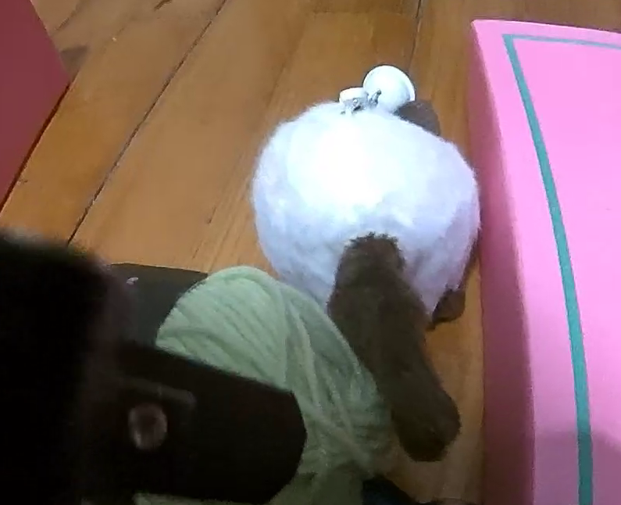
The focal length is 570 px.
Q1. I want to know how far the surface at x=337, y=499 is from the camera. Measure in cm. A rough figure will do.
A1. approximately 11 centimeters

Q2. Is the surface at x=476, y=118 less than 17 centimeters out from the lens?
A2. no

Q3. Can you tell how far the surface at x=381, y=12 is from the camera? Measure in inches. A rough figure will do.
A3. approximately 13 inches

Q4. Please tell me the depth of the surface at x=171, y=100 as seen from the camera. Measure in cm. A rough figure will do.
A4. approximately 30 centimeters

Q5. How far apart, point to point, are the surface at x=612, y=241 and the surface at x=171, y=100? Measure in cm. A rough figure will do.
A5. approximately 23 centimeters

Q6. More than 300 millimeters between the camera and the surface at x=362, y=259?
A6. no

